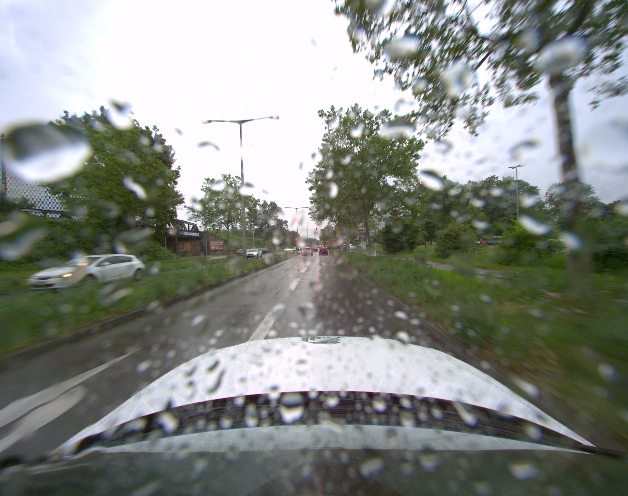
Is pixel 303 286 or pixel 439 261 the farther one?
pixel 439 261

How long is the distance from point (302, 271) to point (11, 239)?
2823cm

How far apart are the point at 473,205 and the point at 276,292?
101ft

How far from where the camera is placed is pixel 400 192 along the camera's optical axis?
1703 centimetres

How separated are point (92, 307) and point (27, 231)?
31430 millimetres

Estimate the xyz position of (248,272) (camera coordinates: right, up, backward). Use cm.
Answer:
(-376, -138, -1383)

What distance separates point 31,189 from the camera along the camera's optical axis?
227 ft

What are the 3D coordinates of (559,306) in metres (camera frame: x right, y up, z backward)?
(3.90, -0.91, -3.72)

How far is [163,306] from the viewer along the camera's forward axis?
6334 millimetres

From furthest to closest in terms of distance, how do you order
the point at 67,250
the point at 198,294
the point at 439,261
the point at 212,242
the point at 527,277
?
the point at 212,242 → the point at 67,250 → the point at 439,261 → the point at 198,294 → the point at 527,277

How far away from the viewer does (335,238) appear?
179ft

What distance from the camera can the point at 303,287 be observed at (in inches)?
353

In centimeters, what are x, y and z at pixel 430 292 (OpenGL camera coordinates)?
(281, -105, -569)

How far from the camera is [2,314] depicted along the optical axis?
3952 millimetres

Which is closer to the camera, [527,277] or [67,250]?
[527,277]

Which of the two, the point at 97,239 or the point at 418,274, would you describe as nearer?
the point at 418,274

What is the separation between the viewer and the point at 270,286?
9.37 metres

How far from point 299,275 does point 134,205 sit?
16045 mm

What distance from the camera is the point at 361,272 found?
12210 millimetres

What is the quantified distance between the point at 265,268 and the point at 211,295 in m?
9.50

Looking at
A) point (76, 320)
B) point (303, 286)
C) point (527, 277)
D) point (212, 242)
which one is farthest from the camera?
point (212, 242)

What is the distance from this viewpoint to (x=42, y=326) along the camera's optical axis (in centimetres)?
402

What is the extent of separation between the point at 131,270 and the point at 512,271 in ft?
53.3
